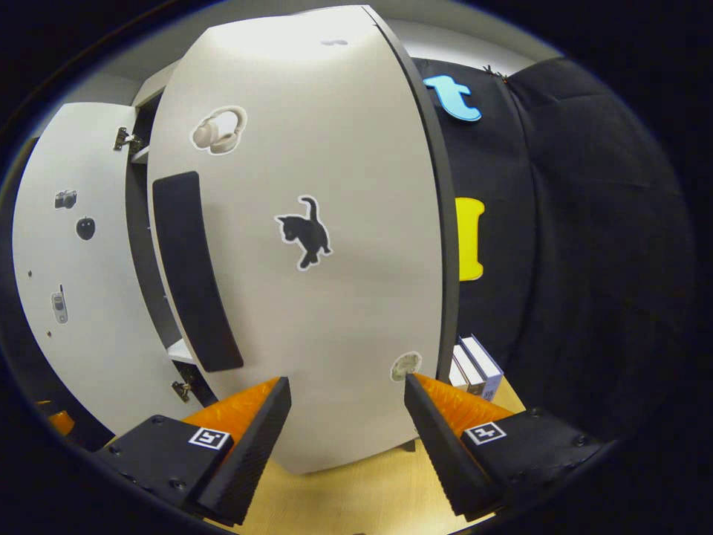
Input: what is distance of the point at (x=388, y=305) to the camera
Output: 22.3 cm.
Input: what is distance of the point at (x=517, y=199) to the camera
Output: 63.3 cm.
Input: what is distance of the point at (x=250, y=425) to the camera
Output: 7.4 cm.
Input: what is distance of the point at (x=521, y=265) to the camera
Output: 68.0 cm.
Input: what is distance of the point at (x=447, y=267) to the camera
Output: 22.7 cm.
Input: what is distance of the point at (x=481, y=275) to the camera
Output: 67.5 cm.
